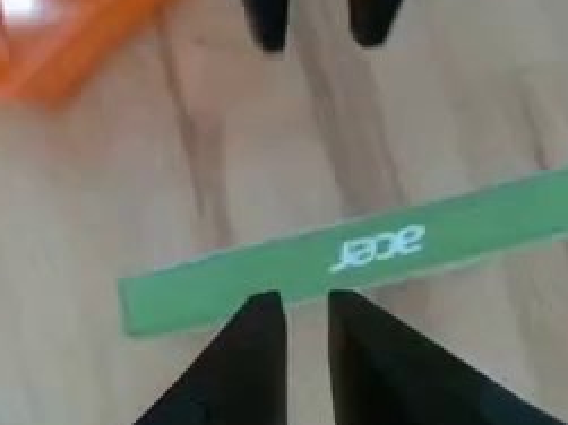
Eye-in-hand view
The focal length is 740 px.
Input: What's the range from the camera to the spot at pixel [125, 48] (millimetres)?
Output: 254 millimetres.
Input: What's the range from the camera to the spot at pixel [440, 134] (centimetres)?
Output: 25.5 centimetres.
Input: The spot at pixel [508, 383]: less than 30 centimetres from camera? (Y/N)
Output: Y.
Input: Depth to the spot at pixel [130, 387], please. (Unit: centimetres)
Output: 23.2 centimetres.
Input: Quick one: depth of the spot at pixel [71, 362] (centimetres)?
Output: 23.2 centimetres.
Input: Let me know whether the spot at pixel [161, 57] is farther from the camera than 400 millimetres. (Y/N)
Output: N.
